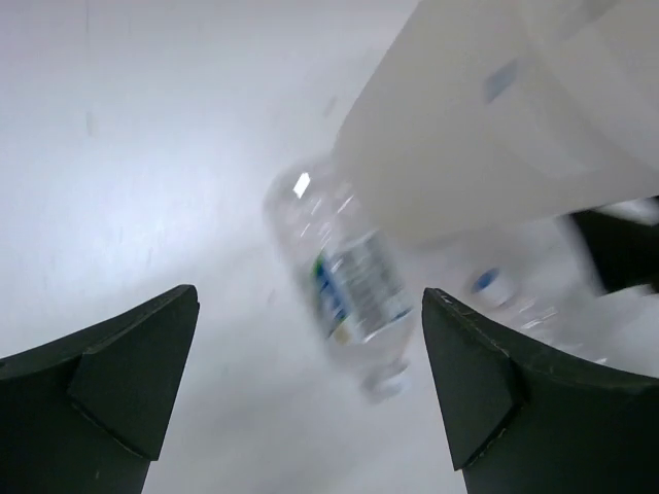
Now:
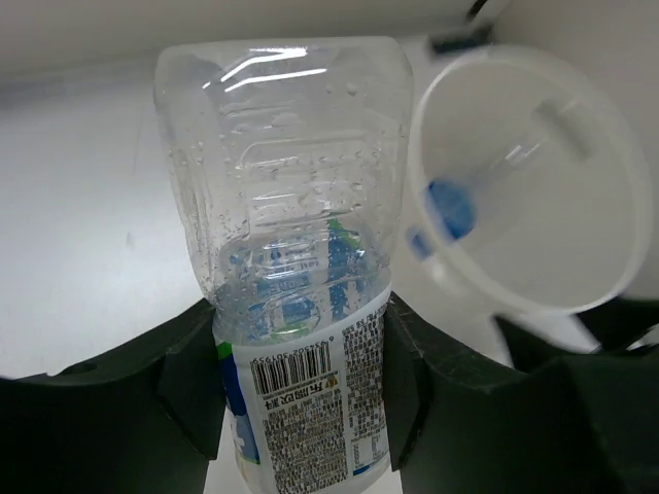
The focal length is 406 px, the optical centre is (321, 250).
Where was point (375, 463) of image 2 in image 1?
moved
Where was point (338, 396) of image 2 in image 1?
moved
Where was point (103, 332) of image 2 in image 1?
[66, 242]
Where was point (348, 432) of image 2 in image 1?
moved
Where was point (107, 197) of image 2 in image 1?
[53, 67]
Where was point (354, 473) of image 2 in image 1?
moved
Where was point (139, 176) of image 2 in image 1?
[94, 42]
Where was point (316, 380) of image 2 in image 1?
moved
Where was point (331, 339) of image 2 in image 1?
moved
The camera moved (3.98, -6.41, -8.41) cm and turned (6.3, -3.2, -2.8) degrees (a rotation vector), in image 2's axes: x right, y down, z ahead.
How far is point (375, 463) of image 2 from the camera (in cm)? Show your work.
Match in image 1: it moved, so can't triangulate
Depth ~ 13.2 cm
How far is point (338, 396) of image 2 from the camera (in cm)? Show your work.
Match in image 1: it moved, so can't triangulate
Depth ~ 11.8 cm
